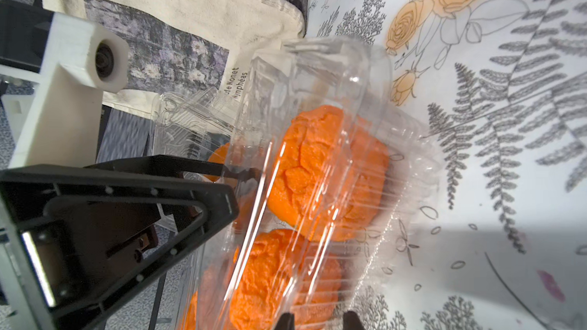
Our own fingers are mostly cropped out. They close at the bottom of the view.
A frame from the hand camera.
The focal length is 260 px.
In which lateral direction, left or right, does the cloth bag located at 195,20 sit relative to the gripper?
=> left
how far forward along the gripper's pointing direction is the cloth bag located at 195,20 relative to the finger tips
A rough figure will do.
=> 33 centimetres
